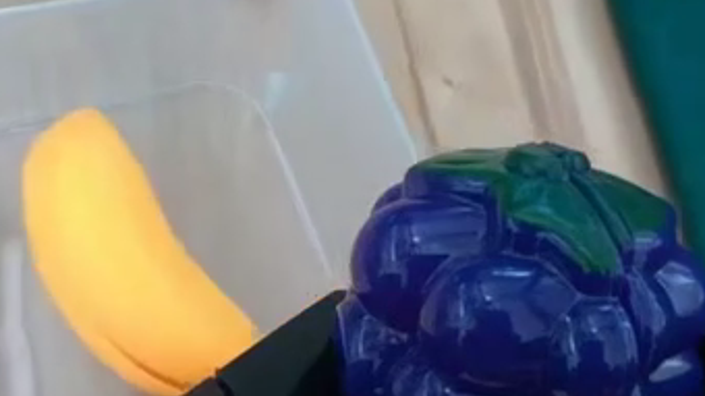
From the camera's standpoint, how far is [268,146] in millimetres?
235

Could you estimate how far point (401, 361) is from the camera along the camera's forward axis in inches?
3.11

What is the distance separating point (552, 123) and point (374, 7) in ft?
0.275

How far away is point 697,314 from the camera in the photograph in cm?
7.7

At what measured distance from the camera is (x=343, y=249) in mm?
230

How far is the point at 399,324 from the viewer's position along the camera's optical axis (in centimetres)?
8.1

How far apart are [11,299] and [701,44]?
0.275 meters

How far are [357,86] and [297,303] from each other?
81 mm

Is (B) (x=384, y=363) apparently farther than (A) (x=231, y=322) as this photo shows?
No

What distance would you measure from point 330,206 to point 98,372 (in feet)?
0.281

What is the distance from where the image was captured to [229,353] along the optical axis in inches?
7.08

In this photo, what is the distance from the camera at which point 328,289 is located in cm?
22.5

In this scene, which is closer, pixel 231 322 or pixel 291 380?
pixel 291 380

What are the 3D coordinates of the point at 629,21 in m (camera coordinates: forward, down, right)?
(0.275, -0.076, 0.119)

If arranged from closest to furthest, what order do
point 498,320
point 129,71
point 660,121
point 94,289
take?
point 498,320 < point 94,289 < point 129,71 < point 660,121

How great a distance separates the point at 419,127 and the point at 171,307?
114mm

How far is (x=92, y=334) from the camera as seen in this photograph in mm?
180

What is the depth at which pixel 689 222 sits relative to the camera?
0.833 feet

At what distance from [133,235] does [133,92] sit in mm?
66

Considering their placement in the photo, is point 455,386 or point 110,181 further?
point 110,181

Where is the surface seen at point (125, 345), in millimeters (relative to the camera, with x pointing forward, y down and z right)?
(176, 37, -55)

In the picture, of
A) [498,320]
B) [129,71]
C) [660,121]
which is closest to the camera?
[498,320]

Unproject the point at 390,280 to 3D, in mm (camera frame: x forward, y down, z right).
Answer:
(82, 10, 5)
